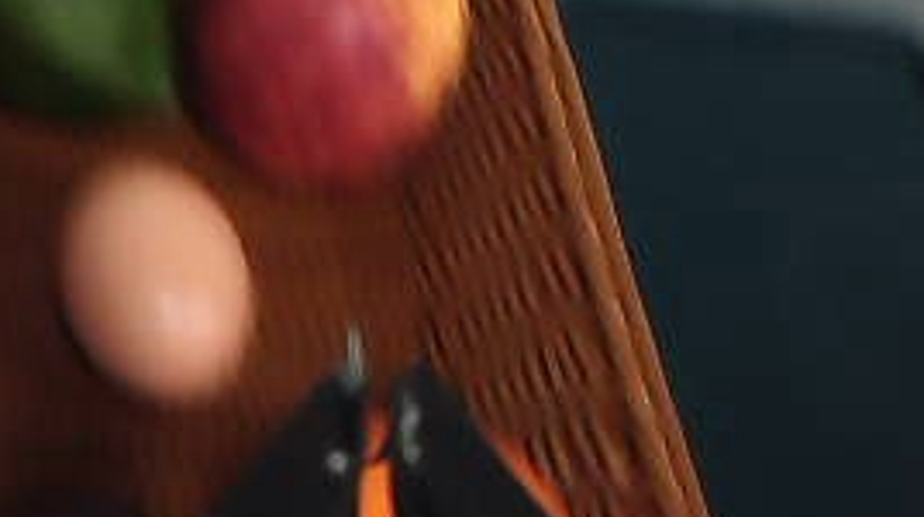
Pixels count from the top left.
Prompt: If the arm carries something sideways from the egg at (x=153, y=267) to the apple, which direction does it move across the picture, left or right?
Response: Right

Prompt: Which thirds line would the egg at (x=153, y=267) have to cross the centre of the frame to reach: right or left?
Response: Right

Prompt: A graduated filter darkens the photo progressively toward its top edge. Which of the egg at (x=153, y=267) or the apple gets darkened more?
Response: The apple

